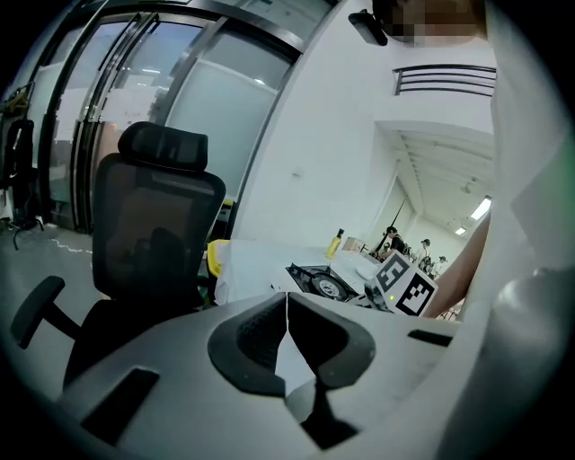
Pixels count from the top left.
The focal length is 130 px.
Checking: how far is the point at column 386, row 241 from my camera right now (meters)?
approx. 3.572 m

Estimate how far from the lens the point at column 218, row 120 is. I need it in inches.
approx. 39.6 in

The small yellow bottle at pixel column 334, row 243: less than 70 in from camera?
yes

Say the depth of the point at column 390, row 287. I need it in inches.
approx. 6.0 in

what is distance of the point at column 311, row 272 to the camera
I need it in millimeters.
approx. 432 mm

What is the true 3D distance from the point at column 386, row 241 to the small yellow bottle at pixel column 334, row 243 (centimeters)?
approx. 395.0 cm

